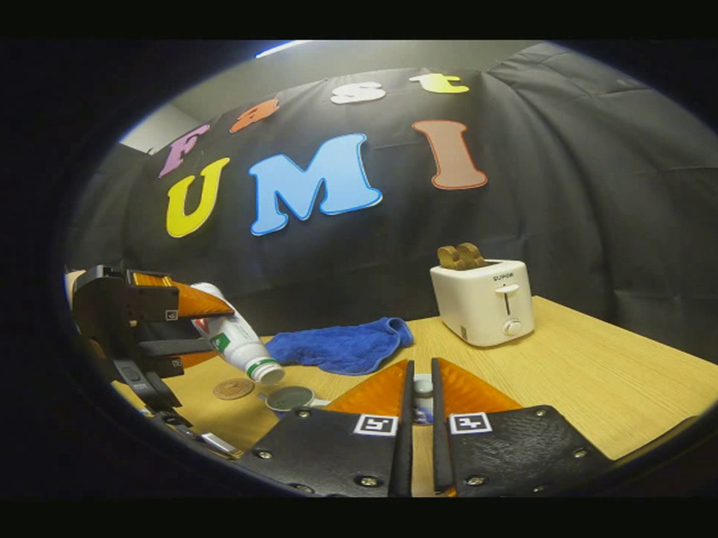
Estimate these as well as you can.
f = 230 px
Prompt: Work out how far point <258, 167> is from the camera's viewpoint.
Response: approx. 516 mm

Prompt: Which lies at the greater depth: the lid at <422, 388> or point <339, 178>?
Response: point <339, 178>

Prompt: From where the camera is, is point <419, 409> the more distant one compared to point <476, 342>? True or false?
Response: false

